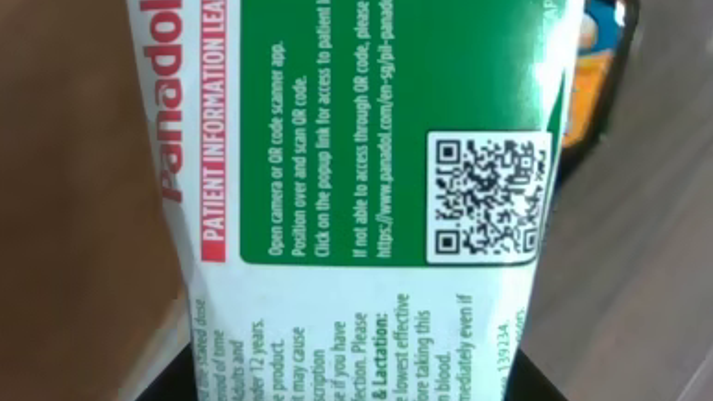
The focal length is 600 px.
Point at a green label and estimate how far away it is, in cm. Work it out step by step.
Position in the image: (398, 26)
Edges: (241, 102), (558, 102)
Apparent span = 558 - 241 = 317 px
Actual span ~ 3.3 cm
Distance from the camera = focal length * actual span / apparent span = 600 * 3.3 / 317 = 6.2 cm
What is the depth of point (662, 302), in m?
0.232
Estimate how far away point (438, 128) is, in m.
0.061
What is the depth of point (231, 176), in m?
0.063
